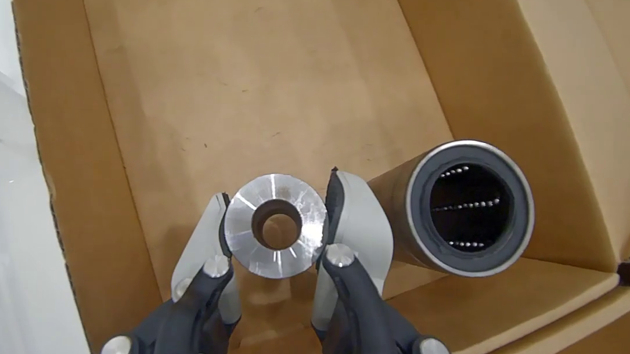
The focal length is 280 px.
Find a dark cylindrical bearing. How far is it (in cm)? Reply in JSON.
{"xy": [458, 206], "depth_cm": 12.3}
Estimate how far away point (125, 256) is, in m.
0.136
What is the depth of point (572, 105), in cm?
11.3
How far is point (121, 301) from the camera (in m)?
0.123
